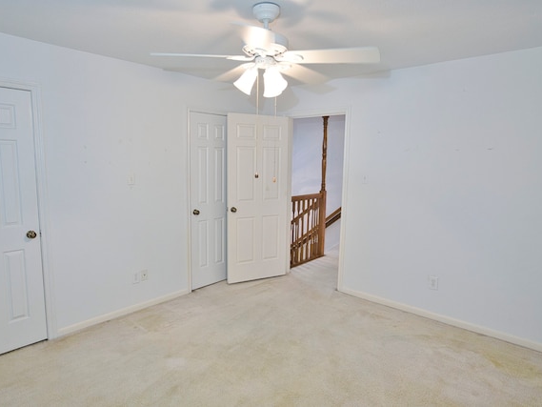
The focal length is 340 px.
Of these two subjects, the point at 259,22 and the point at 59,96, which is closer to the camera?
the point at 259,22

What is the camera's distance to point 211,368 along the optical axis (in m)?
2.30

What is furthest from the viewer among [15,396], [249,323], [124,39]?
[249,323]

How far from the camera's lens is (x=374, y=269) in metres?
3.47

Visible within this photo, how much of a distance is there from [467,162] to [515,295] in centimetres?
112

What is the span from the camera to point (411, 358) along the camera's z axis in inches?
97.4

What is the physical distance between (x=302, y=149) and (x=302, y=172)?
0.46 metres

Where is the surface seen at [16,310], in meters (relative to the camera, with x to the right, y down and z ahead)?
(-1.90, 0.80, 2.46)

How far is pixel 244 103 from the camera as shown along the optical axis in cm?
397

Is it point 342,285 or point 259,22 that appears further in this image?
point 342,285

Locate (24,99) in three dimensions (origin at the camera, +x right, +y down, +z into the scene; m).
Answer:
(-1.78, -0.75, 2.37)

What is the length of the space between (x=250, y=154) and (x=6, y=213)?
2.30m

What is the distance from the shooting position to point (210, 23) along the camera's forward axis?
2054 millimetres

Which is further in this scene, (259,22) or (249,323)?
(249,323)

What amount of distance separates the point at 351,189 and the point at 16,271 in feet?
9.93

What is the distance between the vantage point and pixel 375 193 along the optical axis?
11.2 ft

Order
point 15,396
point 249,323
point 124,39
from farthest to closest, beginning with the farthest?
point 249,323 → point 124,39 → point 15,396

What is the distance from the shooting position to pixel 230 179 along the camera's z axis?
3728 millimetres

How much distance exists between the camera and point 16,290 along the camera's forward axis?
2.45 m

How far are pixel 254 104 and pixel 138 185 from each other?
5.89 feet

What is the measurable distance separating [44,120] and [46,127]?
0.05m

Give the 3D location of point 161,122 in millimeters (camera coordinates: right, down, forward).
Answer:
(-1054, -778, 3196)

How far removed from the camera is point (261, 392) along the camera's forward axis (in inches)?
81.7
